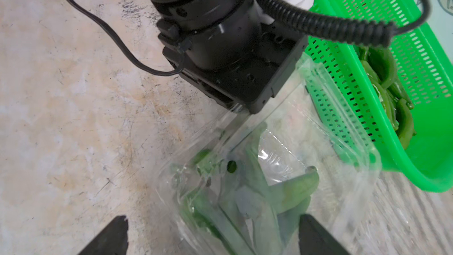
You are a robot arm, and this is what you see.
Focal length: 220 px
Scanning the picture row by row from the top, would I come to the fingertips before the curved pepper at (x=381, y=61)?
No.

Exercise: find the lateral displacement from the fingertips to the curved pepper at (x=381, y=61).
From here, 25.9 cm right.

